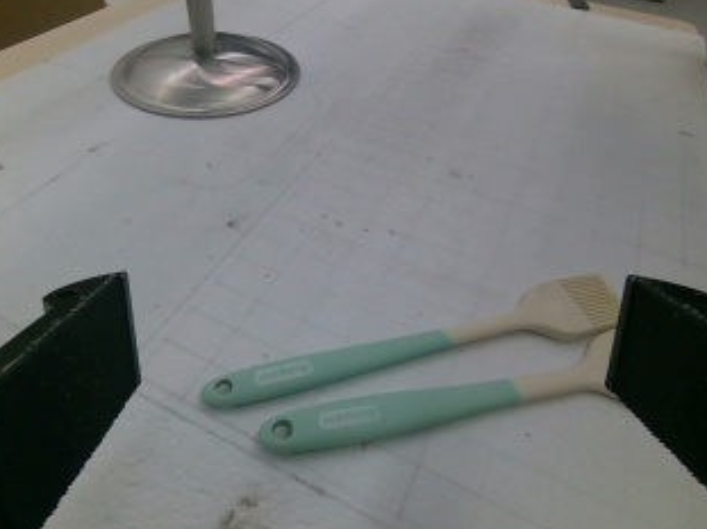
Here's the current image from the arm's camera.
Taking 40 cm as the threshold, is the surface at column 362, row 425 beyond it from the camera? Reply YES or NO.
NO
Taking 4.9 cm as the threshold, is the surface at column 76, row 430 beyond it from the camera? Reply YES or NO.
YES
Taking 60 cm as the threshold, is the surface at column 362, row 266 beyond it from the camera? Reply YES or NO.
NO
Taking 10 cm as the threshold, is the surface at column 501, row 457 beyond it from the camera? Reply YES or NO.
YES
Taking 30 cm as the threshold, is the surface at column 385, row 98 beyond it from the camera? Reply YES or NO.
YES
